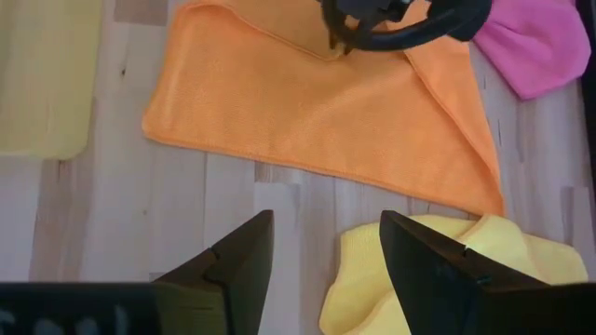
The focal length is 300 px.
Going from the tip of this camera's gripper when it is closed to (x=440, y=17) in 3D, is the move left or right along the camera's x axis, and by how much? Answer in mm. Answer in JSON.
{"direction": "right", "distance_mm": 87}

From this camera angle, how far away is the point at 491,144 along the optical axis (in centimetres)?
33.3

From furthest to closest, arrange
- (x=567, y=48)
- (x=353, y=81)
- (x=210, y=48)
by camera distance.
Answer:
(x=567, y=48), (x=353, y=81), (x=210, y=48)

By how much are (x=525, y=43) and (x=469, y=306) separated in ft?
1.328

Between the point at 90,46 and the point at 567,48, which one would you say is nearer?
the point at 90,46

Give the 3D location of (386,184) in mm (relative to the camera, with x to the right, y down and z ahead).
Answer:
(87, 15, 307)

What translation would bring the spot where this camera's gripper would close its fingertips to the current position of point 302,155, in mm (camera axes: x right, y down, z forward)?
(-9, -32, 185)

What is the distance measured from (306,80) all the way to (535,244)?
30.3 cm

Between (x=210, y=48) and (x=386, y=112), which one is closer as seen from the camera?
(x=210, y=48)

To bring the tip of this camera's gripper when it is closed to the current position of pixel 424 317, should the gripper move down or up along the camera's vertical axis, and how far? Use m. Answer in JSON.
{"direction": "down", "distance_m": 0.019}

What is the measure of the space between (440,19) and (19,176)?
1.146 ft

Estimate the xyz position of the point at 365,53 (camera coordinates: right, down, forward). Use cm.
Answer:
(7.0, -12.4, 32.3)

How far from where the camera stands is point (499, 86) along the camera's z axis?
0.353 meters

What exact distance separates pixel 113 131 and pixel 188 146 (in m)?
0.065

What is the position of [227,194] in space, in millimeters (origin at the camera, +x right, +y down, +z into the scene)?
(-66, 23, 276)

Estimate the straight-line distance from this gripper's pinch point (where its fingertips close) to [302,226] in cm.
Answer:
18.0

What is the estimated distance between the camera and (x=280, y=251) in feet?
0.915

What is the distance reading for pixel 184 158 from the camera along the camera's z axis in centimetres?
27.3

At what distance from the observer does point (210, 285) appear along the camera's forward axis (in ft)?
0.187

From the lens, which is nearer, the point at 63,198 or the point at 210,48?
the point at 63,198

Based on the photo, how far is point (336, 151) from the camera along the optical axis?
11.89 inches

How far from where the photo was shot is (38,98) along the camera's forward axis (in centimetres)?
25.5

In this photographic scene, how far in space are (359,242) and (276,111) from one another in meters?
0.151

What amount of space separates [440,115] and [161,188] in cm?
29.4

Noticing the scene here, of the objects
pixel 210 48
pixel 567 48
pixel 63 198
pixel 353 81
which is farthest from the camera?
pixel 567 48

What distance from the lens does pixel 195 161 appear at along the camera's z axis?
0.275 metres

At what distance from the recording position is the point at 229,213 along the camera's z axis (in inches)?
10.82
